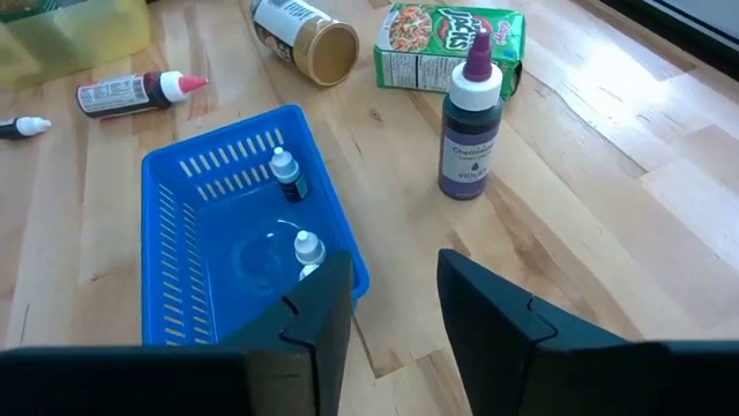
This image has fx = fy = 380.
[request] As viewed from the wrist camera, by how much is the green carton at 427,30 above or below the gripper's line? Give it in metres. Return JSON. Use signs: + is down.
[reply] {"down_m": -0.083}
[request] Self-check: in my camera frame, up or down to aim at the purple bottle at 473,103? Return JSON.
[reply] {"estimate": "up"}
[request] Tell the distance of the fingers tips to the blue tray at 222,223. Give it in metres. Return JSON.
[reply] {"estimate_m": 0.211}
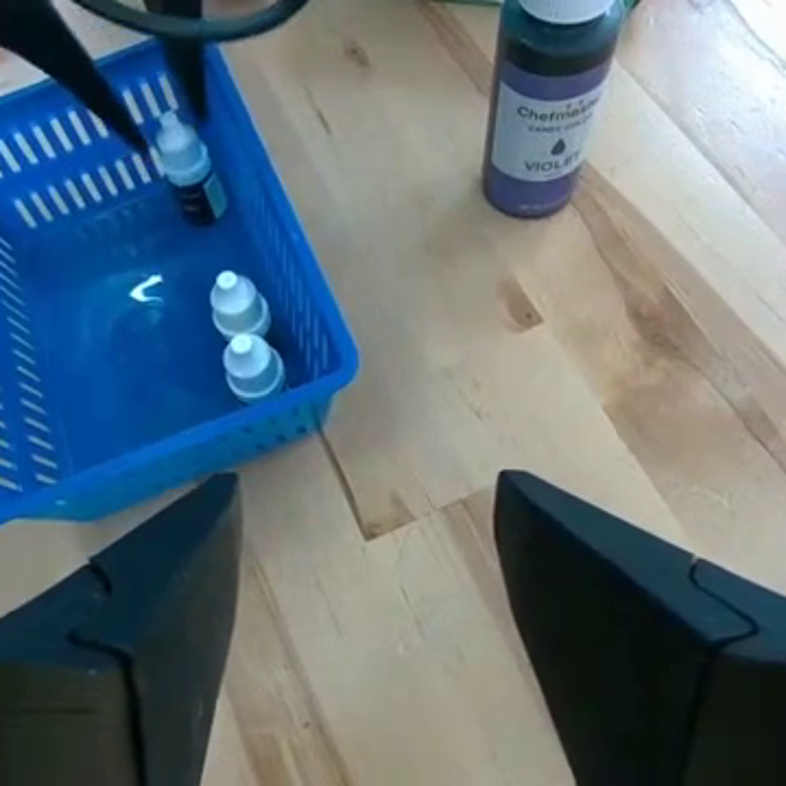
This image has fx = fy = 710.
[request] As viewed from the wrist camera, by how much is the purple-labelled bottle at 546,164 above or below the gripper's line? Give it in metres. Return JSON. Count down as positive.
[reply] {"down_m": -0.042}
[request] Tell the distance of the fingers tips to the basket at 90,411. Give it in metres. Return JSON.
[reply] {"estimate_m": 0.171}
